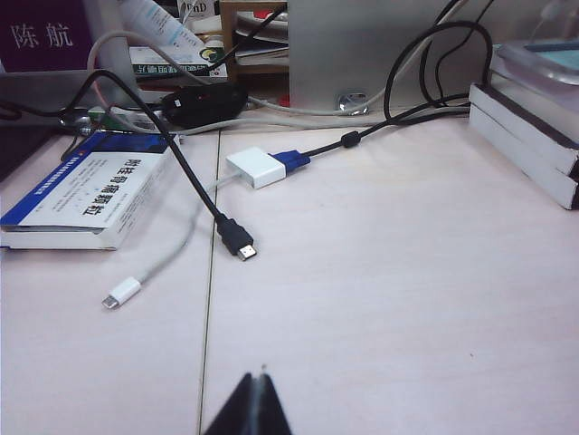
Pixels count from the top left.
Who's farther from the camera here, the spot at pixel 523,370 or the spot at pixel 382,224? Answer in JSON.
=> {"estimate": "spot at pixel 382,224"}
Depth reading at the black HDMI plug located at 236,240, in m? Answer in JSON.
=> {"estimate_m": 0.331}
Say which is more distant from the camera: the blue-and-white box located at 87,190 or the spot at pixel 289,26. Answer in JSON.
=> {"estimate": "spot at pixel 289,26"}
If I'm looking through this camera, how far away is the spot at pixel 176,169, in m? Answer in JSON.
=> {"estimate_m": 0.453}
